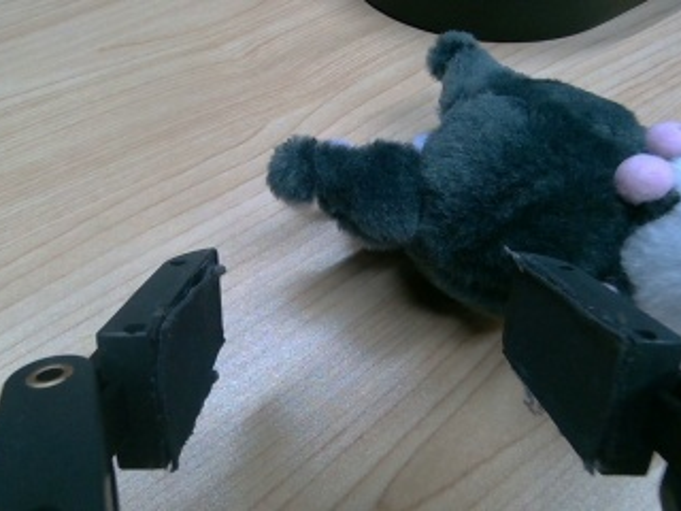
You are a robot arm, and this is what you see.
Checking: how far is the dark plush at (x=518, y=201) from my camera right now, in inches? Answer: 4.1 in.
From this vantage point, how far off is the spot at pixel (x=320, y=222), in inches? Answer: 6.1 in.
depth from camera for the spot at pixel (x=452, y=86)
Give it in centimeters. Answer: 14.8 cm.
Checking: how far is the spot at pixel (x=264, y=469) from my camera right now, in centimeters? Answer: 11.3 cm.
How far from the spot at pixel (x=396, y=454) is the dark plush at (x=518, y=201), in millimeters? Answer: 67 mm.
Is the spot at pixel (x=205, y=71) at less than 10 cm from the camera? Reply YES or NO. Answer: NO.
